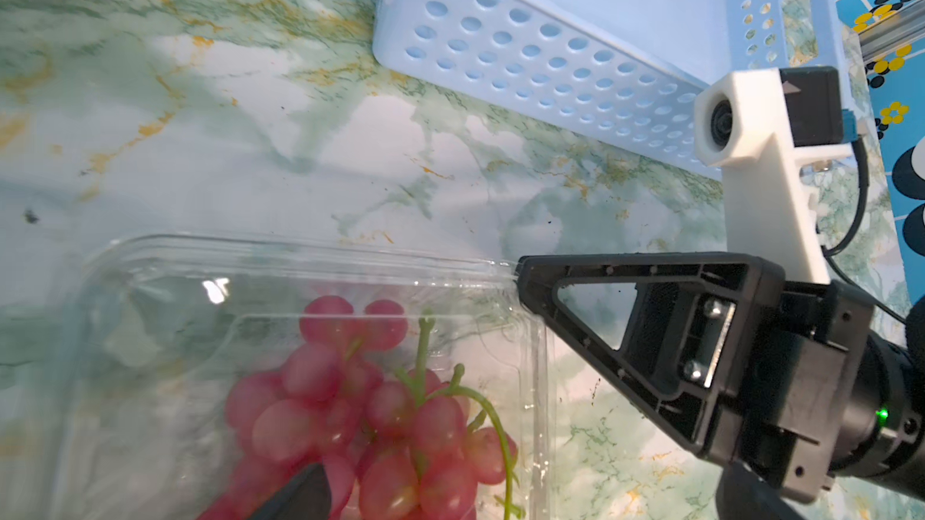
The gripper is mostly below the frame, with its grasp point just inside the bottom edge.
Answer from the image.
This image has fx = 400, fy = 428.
**Under 4 inches from my fingertips to the blue basket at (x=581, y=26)? True or false?**
False

